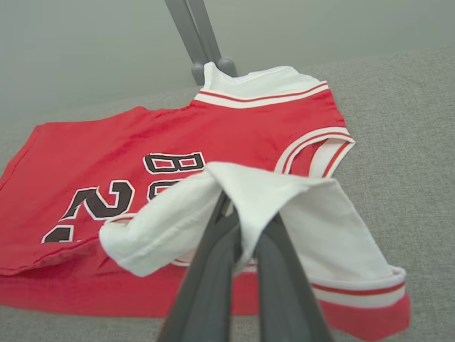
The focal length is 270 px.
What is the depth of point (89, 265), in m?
0.22
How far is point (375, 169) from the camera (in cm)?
22.9
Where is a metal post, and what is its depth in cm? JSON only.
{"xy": [185, 12], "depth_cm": 55.9}
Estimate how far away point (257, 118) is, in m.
0.29
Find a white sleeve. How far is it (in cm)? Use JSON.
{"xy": [268, 194], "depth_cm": 8.9}
